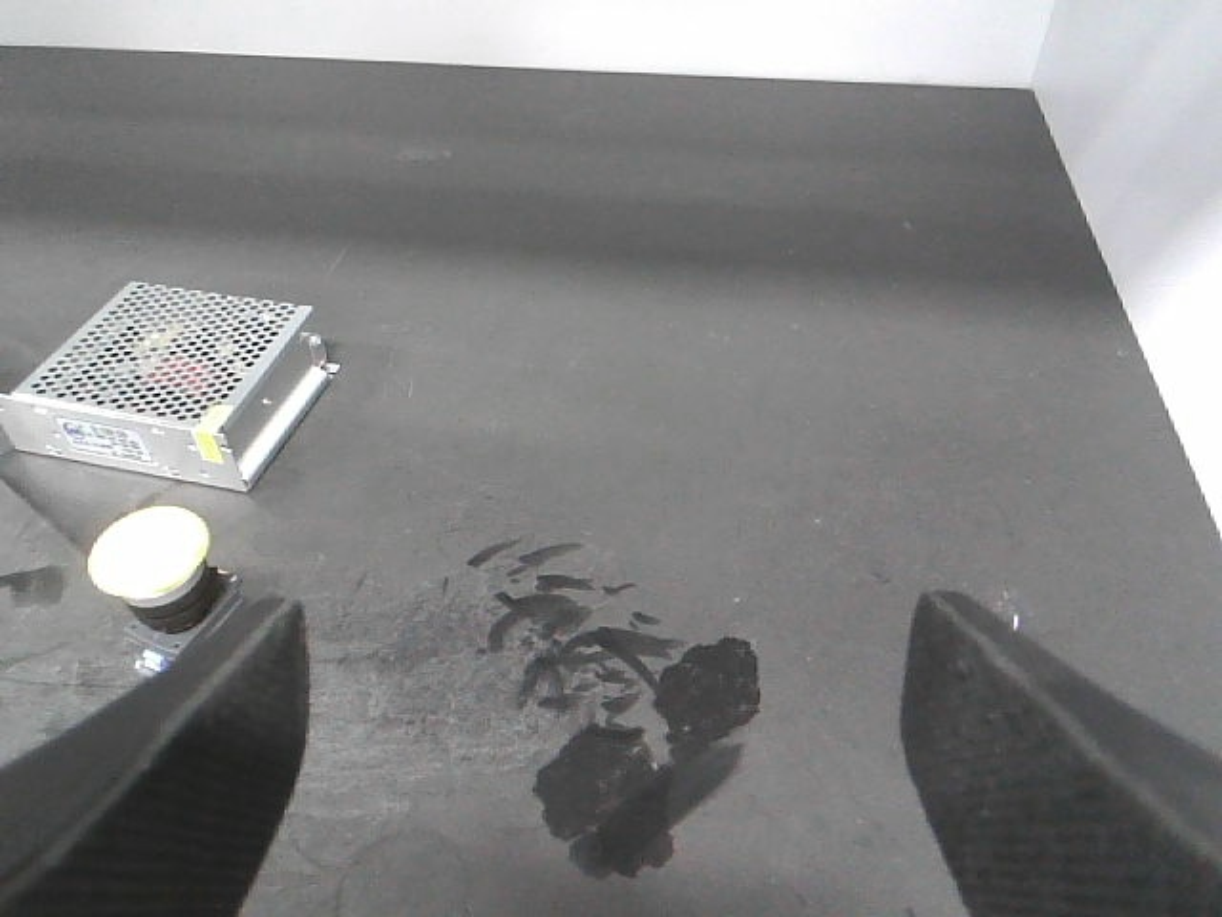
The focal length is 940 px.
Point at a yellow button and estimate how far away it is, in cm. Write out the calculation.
Location: (155, 549)
Edges: (90, 554), (205, 554)
Apparent size = 205 - 90 = 115 px
Actual size ≈ 3.8 cm
Depth = focal length · actual size / apparent size = 940 · 3.8 / 115 = 31.1 cm
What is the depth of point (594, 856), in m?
0.323
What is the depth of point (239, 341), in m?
0.475
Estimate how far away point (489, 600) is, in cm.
40.1
